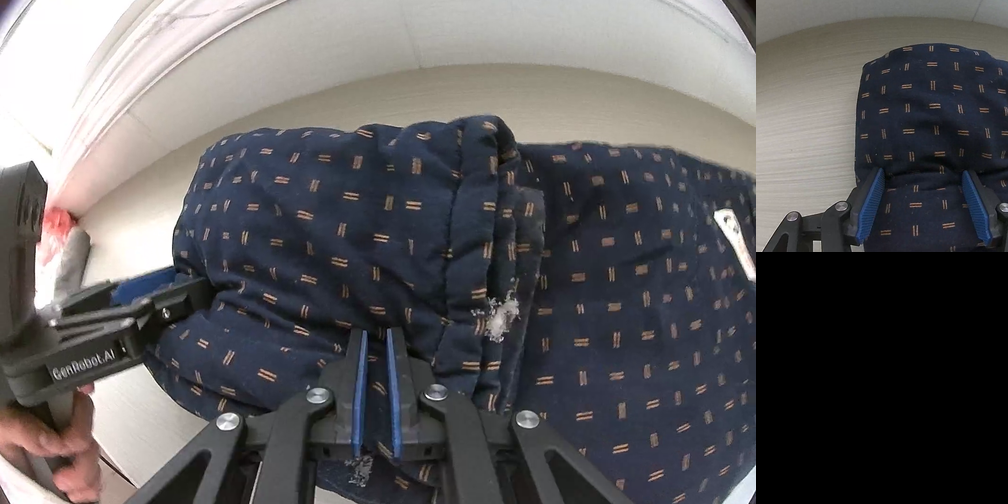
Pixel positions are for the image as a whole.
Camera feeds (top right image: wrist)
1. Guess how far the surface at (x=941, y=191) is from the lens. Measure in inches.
4.0in
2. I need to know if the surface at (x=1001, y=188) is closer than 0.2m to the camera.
Yes
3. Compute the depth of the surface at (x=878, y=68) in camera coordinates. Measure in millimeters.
145mm
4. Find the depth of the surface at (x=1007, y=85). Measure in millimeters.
110mm
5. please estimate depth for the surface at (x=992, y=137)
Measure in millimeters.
104mm
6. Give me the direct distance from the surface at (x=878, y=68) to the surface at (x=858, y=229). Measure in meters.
0.122m
